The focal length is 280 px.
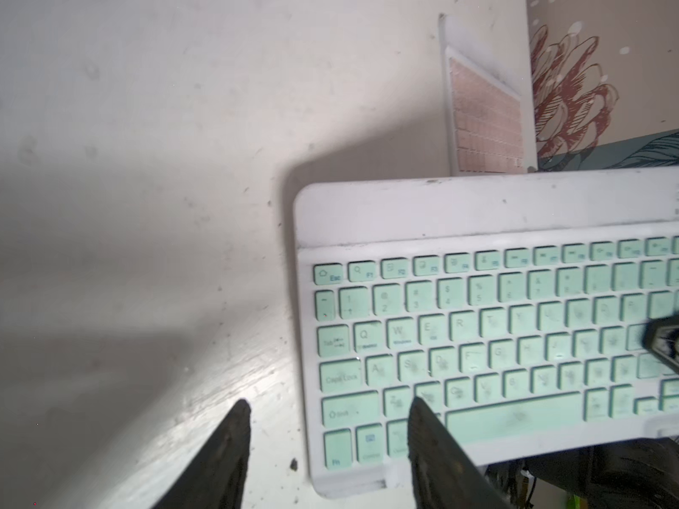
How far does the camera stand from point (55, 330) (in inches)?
3.14

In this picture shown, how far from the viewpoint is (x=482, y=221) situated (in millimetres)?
140

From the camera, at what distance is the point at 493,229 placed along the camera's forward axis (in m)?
0.142

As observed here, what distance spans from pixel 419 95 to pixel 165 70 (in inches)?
7.50

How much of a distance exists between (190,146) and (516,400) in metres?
0.187

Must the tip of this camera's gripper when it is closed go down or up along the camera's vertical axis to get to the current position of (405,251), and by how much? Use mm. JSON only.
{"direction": "up", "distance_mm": 51}

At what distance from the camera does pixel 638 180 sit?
0.163m

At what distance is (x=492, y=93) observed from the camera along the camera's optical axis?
0.348 meters

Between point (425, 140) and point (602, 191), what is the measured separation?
0.388 ft

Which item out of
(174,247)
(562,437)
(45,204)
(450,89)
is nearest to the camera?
(45,204)

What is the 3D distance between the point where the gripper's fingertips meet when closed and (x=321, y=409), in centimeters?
3.6

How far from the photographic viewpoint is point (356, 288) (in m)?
0.127

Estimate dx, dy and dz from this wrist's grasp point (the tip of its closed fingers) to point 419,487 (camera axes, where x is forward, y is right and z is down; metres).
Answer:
(-0.009, 0.028, 0.016)

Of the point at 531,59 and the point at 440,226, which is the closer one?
the point at 440,226

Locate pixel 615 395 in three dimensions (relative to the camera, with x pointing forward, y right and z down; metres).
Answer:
(0.167, 0.154, 0.074)

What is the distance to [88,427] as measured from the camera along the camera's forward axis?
8.5 cm

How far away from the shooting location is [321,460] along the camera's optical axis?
0.132 m

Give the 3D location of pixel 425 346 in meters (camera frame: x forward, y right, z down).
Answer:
(0.136, 0.040, 0.040)

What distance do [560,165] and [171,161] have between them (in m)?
0.669

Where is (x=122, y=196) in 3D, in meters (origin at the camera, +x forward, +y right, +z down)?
(0.090, -0.072, -0.018)

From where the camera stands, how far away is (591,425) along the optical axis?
164mm

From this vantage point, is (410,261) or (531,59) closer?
(410,261)

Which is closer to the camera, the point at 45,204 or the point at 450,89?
the point at 45,204

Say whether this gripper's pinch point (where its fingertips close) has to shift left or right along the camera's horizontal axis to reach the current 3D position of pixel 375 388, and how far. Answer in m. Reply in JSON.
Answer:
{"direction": "right", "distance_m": 0.020}

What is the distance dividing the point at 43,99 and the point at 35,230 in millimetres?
35

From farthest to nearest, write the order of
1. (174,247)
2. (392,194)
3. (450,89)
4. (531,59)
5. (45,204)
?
(531,59) > (450,89) > (392,194) > (174,247) > (45,204)

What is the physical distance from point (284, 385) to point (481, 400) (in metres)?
0.097
